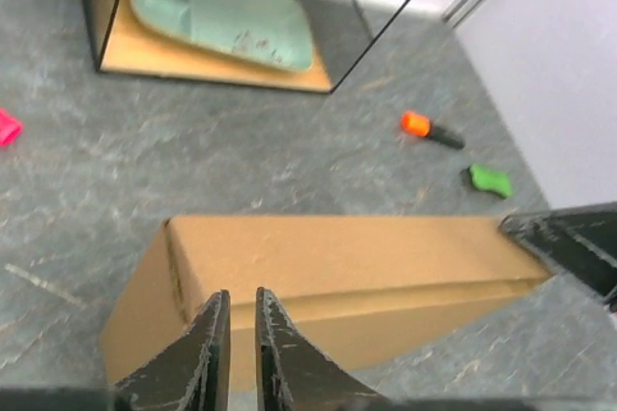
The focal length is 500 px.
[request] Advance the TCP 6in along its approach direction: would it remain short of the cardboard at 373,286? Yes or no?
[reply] No
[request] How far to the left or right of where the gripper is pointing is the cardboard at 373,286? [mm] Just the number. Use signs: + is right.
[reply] 69
